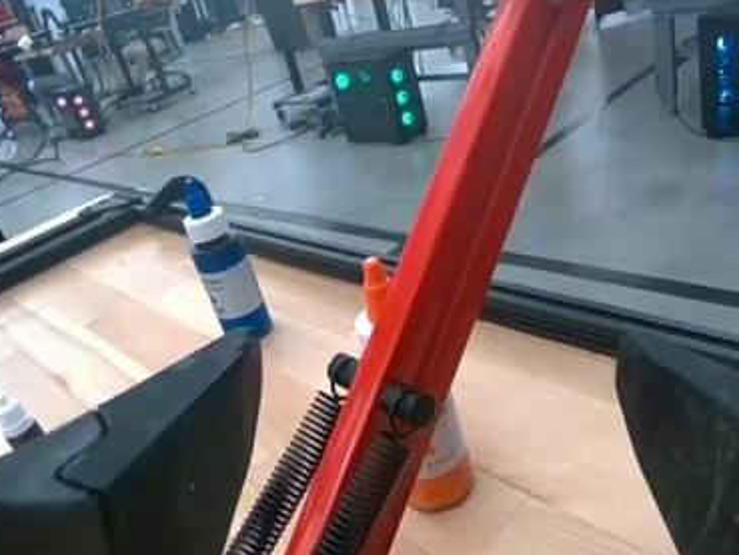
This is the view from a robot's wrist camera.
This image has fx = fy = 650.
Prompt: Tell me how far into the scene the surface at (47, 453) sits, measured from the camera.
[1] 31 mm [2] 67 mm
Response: 2

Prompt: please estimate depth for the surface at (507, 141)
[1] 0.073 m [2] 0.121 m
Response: 2

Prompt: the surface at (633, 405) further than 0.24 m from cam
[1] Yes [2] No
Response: 2

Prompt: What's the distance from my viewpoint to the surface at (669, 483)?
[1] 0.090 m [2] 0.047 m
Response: 1

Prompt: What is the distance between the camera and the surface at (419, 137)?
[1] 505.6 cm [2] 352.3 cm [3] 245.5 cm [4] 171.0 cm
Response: 2

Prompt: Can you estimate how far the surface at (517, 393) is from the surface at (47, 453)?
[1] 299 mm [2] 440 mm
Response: 1

